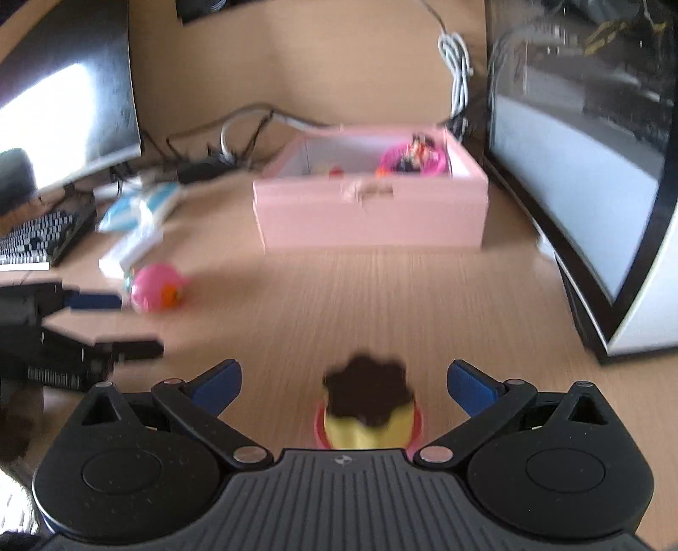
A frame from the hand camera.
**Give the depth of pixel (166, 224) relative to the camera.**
About 0.374 m

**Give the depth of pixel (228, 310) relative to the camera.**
About 0.234 m

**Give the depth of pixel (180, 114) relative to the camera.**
About 0.485 m

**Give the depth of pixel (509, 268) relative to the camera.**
About 0.242 m

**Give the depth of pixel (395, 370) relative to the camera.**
About 0.132 m

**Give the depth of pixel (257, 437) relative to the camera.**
About 0.154 m

